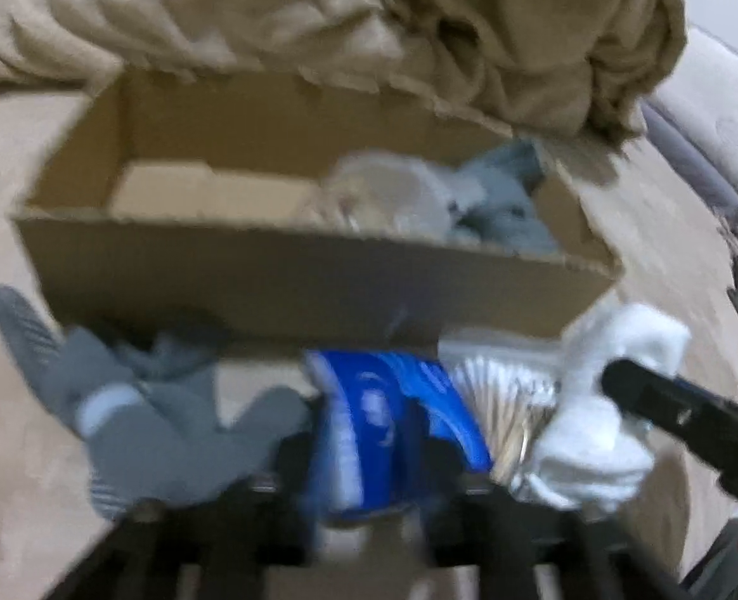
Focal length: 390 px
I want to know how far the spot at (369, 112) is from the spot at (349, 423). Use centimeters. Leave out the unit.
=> 16.9
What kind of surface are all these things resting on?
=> A beige, fabric-like surface
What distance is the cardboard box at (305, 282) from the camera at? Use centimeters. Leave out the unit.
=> 12.3
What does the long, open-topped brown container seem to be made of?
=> Corrugated cardboard
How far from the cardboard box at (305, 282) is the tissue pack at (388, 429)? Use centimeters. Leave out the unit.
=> 5.3
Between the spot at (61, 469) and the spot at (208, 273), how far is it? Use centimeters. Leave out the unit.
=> 9.4
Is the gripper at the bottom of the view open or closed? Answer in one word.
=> Open
